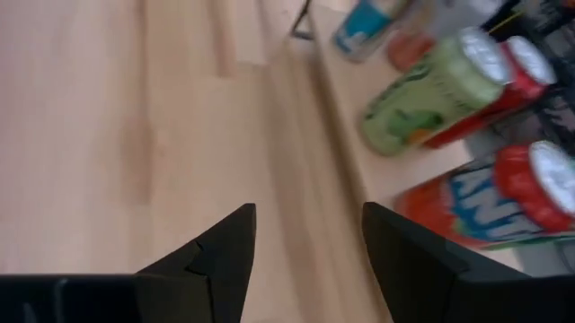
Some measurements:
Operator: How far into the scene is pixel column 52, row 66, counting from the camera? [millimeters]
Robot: Its depth is about 245 millimeters.
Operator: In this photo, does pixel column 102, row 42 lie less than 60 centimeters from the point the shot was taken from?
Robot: yes
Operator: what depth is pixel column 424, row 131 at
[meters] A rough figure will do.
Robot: I'd say 0.26 meters.
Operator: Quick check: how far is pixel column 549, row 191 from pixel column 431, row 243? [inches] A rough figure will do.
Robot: 7 inches or so.
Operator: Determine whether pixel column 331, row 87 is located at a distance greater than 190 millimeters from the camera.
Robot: yes
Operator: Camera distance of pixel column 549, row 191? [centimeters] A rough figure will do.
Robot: About 18 centimeters from the camera.
